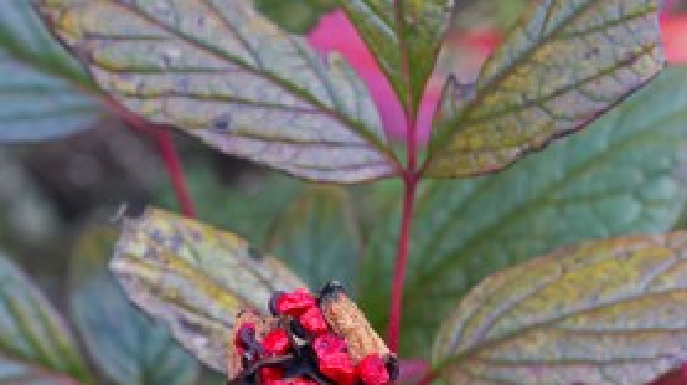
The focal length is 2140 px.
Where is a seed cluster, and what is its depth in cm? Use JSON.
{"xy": [306, 356], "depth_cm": 38.7}
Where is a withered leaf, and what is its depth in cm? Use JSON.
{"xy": [574, 45], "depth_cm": 41.6}
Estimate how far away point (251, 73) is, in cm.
43.2
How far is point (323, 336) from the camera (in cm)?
38.8
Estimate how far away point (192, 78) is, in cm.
43.0
